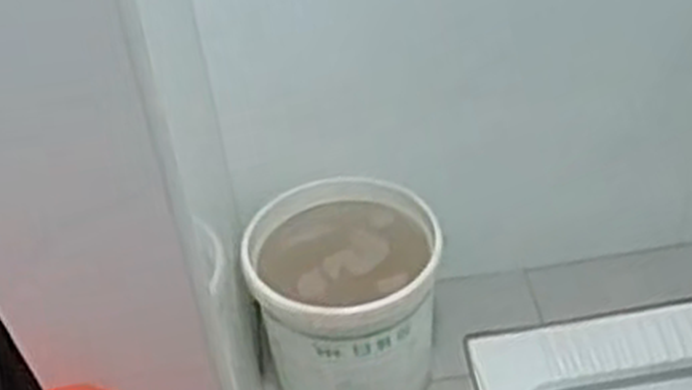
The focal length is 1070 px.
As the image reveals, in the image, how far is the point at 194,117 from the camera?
64.30 inches

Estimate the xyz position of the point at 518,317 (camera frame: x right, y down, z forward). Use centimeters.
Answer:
(30.6, 21.7, 187.3)

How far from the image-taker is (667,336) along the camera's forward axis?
1.82 m

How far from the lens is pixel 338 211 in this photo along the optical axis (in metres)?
1.71

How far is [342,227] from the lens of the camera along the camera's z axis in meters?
1.71

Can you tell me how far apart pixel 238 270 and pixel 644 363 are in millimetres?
725

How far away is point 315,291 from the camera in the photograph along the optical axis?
1.56m

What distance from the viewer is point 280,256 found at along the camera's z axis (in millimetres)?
1733

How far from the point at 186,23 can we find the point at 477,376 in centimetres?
74.4

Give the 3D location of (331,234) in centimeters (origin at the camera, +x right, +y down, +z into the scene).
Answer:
(-2.2, 6.3, 171.3)

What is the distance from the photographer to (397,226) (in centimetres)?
166.9

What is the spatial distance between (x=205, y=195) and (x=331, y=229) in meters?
0.21

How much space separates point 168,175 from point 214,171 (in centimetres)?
55.8

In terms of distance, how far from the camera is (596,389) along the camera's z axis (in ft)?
5.91

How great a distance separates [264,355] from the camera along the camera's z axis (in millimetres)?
1766

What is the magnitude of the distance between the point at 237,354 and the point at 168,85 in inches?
17.41

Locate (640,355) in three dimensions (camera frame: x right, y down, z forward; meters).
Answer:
(0.508, 0.278, 1.814)

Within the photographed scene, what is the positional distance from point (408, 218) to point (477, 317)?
0.29 meters
